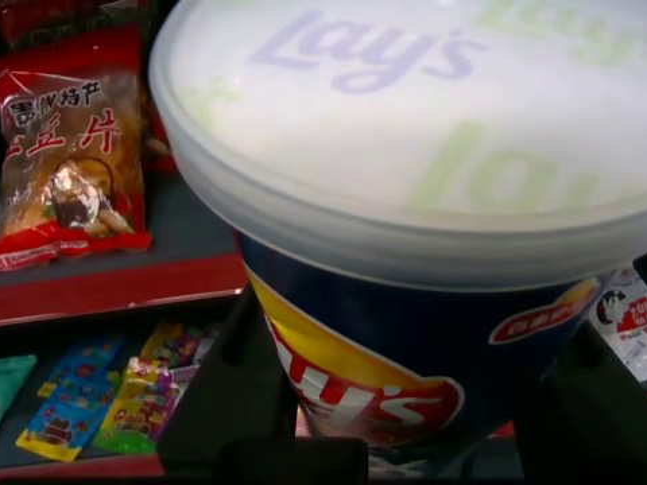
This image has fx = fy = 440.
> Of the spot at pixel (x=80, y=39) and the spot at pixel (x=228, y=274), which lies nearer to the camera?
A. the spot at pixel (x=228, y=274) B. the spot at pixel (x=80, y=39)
A
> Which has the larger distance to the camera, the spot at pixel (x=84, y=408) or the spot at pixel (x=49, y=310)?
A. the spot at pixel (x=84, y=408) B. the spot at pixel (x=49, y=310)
A
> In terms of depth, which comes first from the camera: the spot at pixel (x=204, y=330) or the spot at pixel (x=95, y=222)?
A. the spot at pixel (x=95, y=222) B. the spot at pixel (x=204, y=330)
A
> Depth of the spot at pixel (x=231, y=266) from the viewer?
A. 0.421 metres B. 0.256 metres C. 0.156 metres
A
